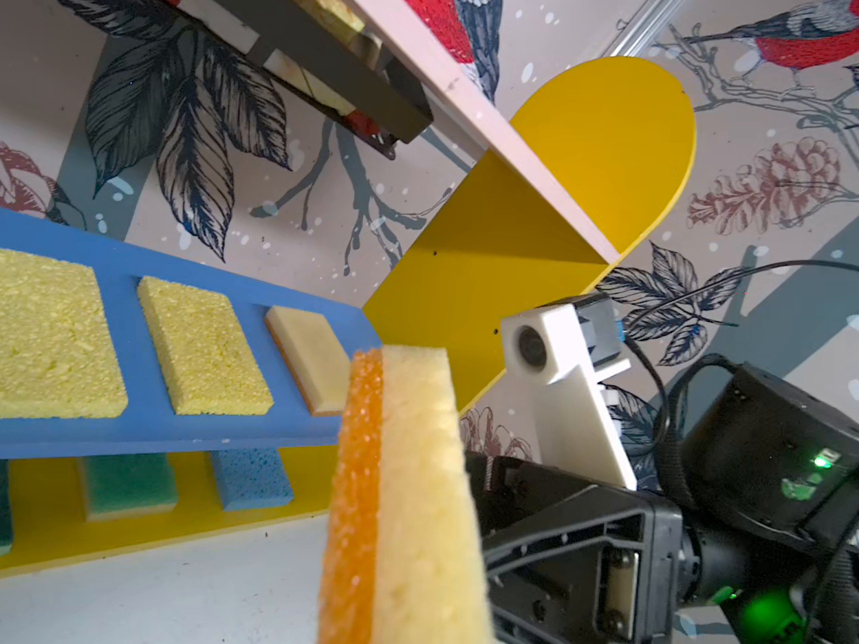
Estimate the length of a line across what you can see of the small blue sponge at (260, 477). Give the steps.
True span ~ 7.5 cm
Edge pixels: (217, 481), (286, 475)
Span in the image = sqrt((286 - 217)**2 + (481 - 475)**2) = 69 px
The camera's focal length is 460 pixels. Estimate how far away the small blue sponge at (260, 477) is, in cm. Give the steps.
Depth = focal length * true span / span in the image = 460 * 7.5 / 69 = 50.0 cm
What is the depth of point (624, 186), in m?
0.437
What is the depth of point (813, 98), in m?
0.616
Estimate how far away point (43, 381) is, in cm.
25.8
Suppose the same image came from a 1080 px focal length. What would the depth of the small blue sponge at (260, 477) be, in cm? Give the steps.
Depth = focal length * true span / span in the image = 1080 * 7.5 / 69 = 117.4 cm
